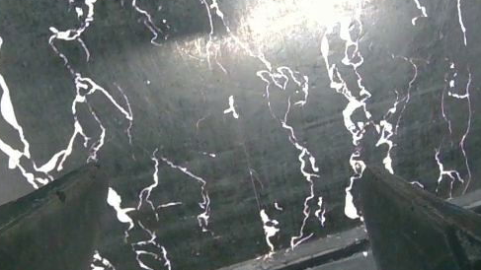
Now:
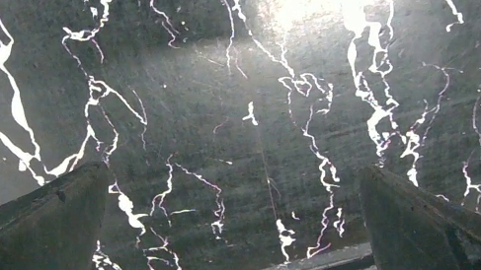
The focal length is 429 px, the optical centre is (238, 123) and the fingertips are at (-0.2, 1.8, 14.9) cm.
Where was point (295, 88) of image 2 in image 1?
[273, 81]
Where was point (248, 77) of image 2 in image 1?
[228, 71]
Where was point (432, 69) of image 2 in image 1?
[400, 60]
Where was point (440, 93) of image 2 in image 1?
[410, 83]
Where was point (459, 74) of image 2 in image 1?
[426, 64]
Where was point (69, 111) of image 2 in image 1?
[57, 109]
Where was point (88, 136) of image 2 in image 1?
[76, 132]
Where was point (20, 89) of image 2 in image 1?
[9, 88]
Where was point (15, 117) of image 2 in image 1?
[4, 116]
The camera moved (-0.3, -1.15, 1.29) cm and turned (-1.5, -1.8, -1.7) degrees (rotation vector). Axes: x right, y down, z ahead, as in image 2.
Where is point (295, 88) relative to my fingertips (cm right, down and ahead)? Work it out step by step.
In image 1: (273, 81)
Lens distortion: small
Without the rotation = (273, 81) rotated by (1.5, 1.8, 1.7) degrees = (288, 71)
Disparity in y = 71 - 88 = -17 px
Pixels from centre = 71 - 123 = -52 px
Depth = (focal length * move down - pixels from centre * move ahead) / disparity = (429 * (-1.15) - (-52) * 1.29) / (-17) = (-493.35 - (-67.08)) / (-17) = -426.27 / (-17) = 25.1 cm
Right of the camera = (x - centre x) * depth / focal length = (295 - 238) * 25.1 / 429 = 3.3 cm
Down from the camera = (y - centre y) * depth / focal length = (88 - 123) * 25.1 / 429 = -2.0 cm
From the fingertips = (right, down, depth) - fingertips = (3.3, -2.0, 25.1) - (-0.2, 1.8, 14.9) = (3.5, -3.8, 10.2) cm
Between the fingers? no
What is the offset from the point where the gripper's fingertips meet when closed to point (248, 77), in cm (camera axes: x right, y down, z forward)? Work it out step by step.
In image 1: (228, 71)
Lens distortion: small
Without the rotation = (228, 71) rotated by (1.5, 1.8, 1.7) degrees = (243, 60)
Disparity in y = 60 - 77 = -17 px
Pixels from centre = 60 - 123 = -63 px
Depth = (focal length * move down - pixels from centre * move ahead) / disparity = (429 * (-1.15) - (-63) * 1.29) / (-17) = (-493.35 - (-81.27)) / (-17) = -412.08 / (-17) = 24.2 cm
Right of the camera = (x - centre x) * depth / focal length = (248 - 238) * 24.2 / 429 = 0.6 cm
Down from the camera = (y - centre y) * depth / focal length = (77 - 123) * 24.2 / 429 = -2.6 cm
From the fingertips = (right, down, depth) - fingertips = (0.6, -2.6, 24.2) - (-0.2, 1.8, 14.9) = (0.8, -4.4, 9.3) cm
Between the fingers? no
